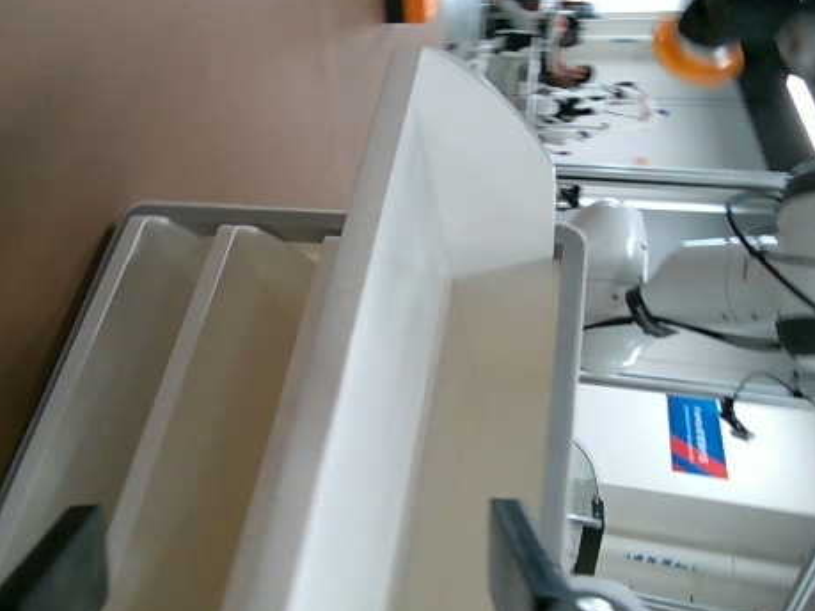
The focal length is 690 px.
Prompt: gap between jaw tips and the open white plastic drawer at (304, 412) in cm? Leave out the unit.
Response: 5.2

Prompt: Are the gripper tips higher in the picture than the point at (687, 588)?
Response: yes

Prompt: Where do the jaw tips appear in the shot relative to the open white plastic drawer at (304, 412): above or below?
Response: below

